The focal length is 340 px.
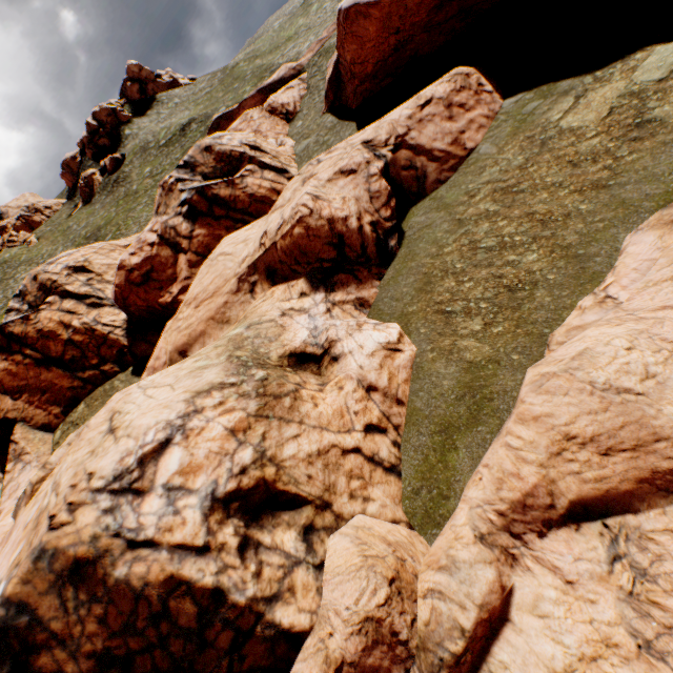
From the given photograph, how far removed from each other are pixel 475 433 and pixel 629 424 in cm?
381

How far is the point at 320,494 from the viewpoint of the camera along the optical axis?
28.0ft

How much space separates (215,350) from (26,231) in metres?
78.8

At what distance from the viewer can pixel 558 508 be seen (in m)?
6.45

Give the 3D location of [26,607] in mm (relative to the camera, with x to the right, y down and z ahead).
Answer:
(-5989, 5237, 6508)

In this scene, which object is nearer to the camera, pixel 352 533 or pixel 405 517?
pixel 352 533

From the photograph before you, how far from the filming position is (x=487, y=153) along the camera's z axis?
51.1ft

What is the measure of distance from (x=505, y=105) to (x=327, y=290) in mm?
12977

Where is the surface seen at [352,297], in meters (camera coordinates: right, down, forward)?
(0.67, -1.63, 13.91)

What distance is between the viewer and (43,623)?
6508mm

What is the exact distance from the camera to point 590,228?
1088 cm

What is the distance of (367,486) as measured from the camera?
30.3 ft

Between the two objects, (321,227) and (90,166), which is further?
(90,166)

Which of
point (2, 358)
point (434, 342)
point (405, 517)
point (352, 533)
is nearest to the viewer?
point (352, 533)

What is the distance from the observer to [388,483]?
31.9 feet

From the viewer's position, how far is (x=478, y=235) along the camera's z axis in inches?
517

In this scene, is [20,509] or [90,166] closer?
[20,509]

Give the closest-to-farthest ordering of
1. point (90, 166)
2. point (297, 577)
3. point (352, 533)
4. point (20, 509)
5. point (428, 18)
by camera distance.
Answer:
point (297, 577)
point (352, 533)
point (20, 509)
point (428, 18)
point (90, 166)

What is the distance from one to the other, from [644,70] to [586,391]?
48.0ft

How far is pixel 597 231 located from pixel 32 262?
71173 mm

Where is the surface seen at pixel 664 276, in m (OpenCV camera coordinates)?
(7.41, -1.37, 7.61)

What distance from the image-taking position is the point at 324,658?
6305mm

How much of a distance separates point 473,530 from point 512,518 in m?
0.81
